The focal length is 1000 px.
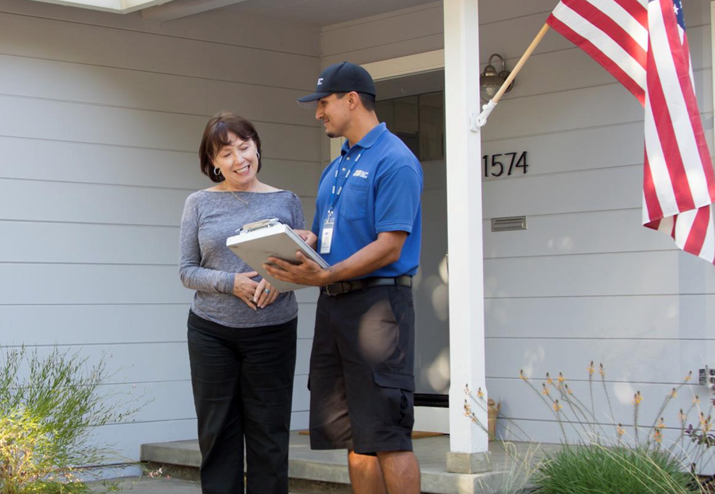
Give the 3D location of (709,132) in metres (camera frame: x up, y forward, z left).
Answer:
(0.55, 4.86, -1.71)

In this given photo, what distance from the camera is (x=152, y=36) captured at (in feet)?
19.9

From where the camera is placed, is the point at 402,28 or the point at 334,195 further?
the point at 402,28

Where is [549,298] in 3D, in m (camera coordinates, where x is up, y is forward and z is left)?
(-0.28, 5.49, -1.05)

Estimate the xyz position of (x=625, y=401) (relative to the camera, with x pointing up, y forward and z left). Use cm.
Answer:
(-79, 514, -137)

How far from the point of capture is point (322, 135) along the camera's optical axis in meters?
6.78

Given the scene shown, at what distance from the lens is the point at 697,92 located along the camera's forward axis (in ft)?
16.2

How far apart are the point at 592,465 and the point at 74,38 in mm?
3759

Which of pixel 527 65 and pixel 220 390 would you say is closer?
pixel 220 390

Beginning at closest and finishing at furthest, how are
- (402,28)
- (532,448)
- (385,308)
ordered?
(385,308), (532,448), (402,28)

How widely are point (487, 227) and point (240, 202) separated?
2.42 metres

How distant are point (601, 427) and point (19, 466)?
285 centimetres

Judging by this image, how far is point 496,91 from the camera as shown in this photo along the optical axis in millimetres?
5723

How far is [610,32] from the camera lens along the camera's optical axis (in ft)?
13.2

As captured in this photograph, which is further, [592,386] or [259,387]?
[592,386]

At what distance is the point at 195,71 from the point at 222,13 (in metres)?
0.43

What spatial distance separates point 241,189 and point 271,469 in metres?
1.03

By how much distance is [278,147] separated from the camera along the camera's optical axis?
657 centimetres

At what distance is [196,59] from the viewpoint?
6.27 meters

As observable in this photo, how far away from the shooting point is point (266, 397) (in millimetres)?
3633

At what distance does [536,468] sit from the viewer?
4094mm

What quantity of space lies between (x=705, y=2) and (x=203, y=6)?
2679 mm

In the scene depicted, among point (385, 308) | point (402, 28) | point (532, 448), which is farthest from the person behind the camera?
point (402, 28)
